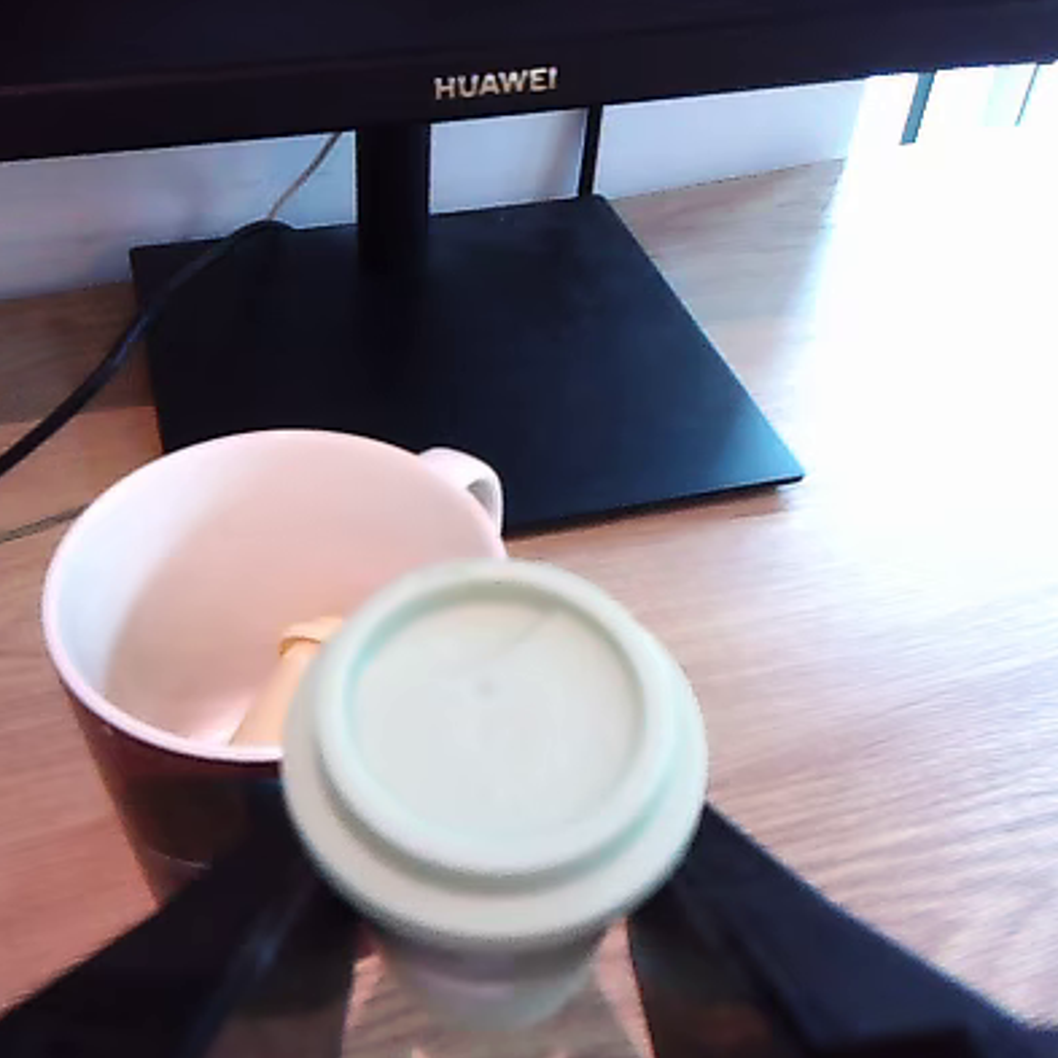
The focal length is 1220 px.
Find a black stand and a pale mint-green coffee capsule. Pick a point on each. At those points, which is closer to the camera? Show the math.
Black stand: at (469, 337), depth ≈ 40.8 cm
Pale mint-green coffee capsule: at (496, 752), depth ≈ 9.7 cm
Compare the depths: 9.7 < 40.8
Answer: pale mint-green coffee capsule
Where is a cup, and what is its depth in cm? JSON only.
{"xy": [240, 588], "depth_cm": 26.3}
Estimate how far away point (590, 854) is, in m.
0.09
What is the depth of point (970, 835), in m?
0.27
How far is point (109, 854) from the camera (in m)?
0.27
